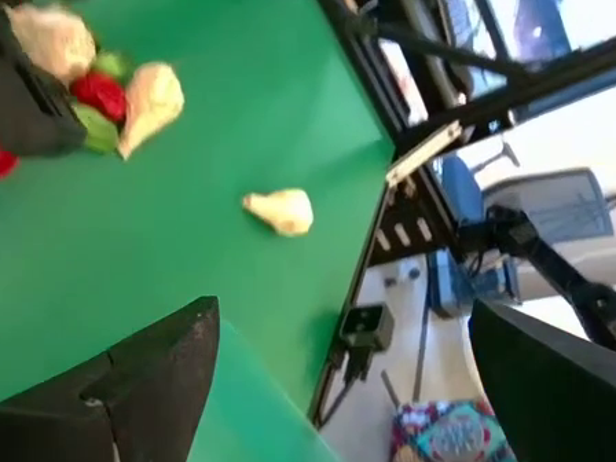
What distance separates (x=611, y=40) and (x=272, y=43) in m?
0.467

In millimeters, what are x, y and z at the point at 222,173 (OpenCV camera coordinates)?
(-76, -50, 393)

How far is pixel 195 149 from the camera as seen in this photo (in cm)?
37.4

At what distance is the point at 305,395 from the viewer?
1.305 feet

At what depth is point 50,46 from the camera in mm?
249

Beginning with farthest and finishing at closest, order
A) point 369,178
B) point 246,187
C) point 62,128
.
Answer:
point 369,178 → point 246,187 → point 62,128

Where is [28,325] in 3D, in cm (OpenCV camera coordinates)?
(-14.5, 4.9, 22.2)

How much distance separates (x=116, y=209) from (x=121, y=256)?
0.105ft

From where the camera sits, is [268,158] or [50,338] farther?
[268,158]

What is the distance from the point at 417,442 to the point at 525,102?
65.16 inches

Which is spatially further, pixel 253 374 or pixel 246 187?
pixel 246 187

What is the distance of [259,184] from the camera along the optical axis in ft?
1.422

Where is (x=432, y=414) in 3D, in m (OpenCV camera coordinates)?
(0.551, 0.815, 1.977)

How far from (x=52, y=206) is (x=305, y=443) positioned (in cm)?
22.2

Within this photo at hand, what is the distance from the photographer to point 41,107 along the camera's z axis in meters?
0.177

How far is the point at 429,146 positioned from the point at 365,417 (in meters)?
1.413

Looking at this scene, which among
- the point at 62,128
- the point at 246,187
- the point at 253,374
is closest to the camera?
the point at 62,128

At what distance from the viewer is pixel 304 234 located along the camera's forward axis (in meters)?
0.478

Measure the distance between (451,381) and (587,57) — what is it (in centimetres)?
247.9

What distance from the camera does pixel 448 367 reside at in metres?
2.792

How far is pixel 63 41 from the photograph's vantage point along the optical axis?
0.252m

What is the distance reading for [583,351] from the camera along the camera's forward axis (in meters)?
0.075

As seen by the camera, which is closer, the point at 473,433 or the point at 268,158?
the point at 268,158
